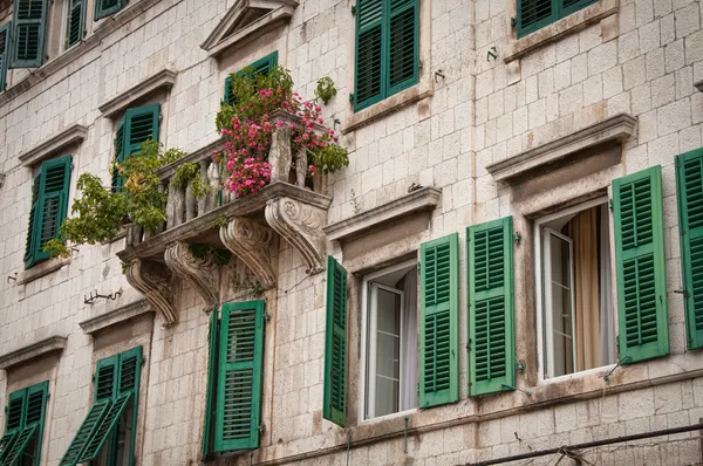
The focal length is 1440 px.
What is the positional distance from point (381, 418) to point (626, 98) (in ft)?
15.5

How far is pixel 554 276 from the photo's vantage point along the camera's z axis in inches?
624

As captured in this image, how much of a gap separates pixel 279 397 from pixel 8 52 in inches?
457

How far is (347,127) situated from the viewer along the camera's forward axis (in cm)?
1878

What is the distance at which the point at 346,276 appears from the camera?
1783 centimetres

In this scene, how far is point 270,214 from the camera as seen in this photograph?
1816 cm

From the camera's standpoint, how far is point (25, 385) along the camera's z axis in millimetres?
23422

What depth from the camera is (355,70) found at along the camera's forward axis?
19.0 meters

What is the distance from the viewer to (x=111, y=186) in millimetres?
22297

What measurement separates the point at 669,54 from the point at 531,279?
2815 mm

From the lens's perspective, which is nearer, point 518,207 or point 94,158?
point 518,207

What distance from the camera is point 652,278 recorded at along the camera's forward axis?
14195 millimetres

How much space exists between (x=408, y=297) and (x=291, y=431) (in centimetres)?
222

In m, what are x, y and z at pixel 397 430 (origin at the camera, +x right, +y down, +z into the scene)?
(0.53, 2.25, 16.42)

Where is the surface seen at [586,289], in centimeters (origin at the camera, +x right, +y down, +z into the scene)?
(254, 61, 1555)

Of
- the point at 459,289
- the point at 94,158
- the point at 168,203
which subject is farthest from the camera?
the point at 94,158

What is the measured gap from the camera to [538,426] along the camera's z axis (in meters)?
15.0

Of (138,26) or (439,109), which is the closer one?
(439,109)

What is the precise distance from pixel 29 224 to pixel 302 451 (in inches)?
356

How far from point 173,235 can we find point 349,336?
135 inches

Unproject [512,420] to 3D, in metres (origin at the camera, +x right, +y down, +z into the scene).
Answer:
(1.71, 1.99, 15.26)

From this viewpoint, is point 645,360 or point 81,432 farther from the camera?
point 81,432

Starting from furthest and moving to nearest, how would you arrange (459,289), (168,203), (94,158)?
1. (94,158)
2. (168,203)
3. (459,289)
